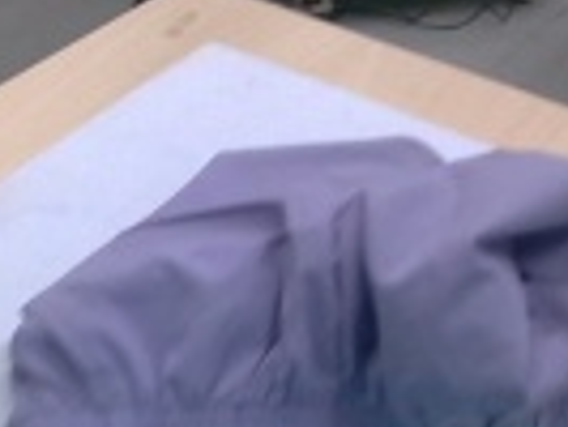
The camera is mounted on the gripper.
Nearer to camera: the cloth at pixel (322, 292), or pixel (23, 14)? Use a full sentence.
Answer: When the cloth at pixel (322, 292) and pixel (23, 14) are compared by distance to the camera, the closer is the cloth at pixel (322, 292).
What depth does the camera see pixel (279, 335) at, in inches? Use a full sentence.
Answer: Pixel (279, 335) lies at roughly 14.0 inches from the camera.
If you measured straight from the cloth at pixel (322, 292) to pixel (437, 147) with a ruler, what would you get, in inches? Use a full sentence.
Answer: From the cloth at pixel (322, 292) to pixel (437, 147) it is 9.6 inches.
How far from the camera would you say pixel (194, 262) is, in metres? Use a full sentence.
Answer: The distance between the lens and pixel (194, 262) is 0.369 metres.
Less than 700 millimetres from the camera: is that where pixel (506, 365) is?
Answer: yes
